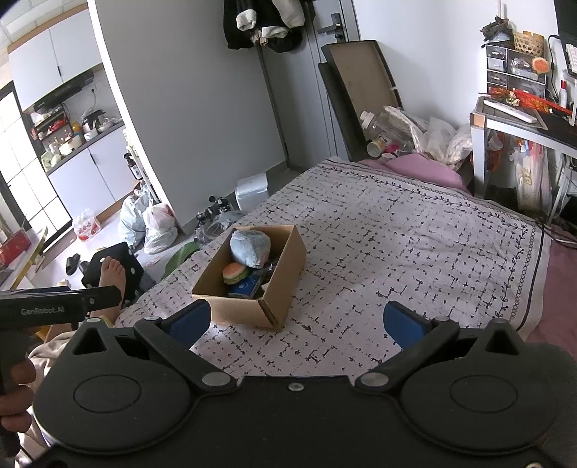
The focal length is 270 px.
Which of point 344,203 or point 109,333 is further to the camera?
point 344,203

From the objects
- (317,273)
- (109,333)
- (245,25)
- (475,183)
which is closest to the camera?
(109,333)

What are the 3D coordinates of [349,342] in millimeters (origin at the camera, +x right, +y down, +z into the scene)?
(88, 173, 415)

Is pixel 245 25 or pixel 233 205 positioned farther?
pixel 233 205

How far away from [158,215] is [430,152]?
4.785 ft

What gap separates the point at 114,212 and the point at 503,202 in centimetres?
295.3

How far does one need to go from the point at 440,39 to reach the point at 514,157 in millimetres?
542

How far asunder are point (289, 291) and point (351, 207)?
31.2cm

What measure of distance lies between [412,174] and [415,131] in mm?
168

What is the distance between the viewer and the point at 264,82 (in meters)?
1.598

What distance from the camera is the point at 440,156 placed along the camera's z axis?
784 mm

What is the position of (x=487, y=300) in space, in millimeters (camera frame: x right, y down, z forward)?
(346, 114, 390)

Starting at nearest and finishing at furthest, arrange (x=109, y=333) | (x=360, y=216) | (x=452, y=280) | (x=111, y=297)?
(x=109, y=333) → (x=111, y=297) → (x=452, y=280) → (x=360, y=216)

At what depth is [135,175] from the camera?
1.562 meters

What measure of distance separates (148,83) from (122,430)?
1.580 metres

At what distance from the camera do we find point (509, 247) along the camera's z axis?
45.5cm

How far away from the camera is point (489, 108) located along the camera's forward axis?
0.514 metres

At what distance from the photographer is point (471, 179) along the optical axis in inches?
29.34

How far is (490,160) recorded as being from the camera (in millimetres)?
683

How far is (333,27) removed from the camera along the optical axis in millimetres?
1002

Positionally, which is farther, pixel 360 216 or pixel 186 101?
pixel 186 101

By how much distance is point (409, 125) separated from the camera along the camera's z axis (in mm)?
794

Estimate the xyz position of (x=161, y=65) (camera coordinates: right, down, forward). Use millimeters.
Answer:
(-735, -942, 1109)
